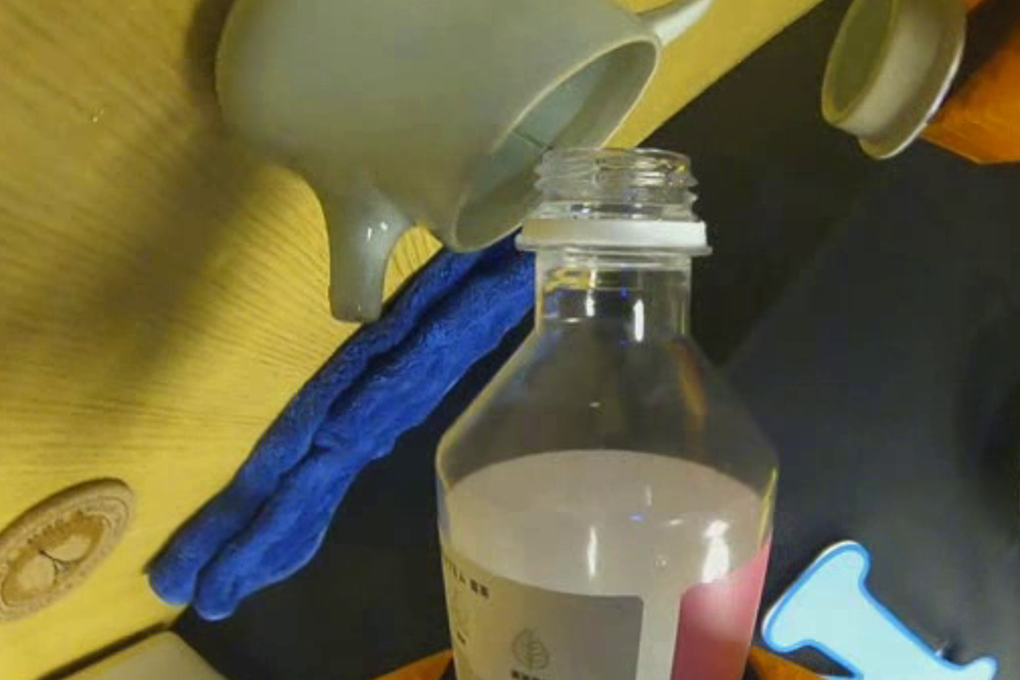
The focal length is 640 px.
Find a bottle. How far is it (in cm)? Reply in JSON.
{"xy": [602, 454], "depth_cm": 8.6}
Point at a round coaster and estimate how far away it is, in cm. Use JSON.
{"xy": [63, 535], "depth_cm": 18.1}
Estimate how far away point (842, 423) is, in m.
0.479
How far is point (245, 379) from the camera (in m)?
0.270
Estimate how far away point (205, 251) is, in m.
0.176
